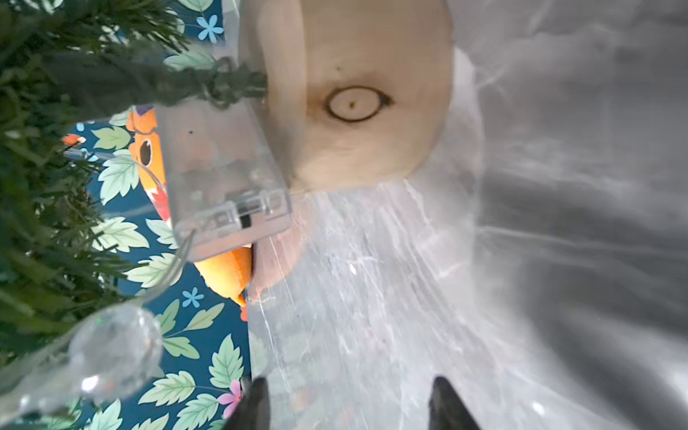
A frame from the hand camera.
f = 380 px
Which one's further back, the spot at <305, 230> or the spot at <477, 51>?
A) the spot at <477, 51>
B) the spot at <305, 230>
B
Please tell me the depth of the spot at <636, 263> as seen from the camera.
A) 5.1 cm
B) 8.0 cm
B
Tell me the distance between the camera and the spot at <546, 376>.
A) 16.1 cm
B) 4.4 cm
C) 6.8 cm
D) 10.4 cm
D
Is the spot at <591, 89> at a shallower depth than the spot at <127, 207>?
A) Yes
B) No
A
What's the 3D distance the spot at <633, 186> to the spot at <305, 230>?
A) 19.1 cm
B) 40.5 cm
A
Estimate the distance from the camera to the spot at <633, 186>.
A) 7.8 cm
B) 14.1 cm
A
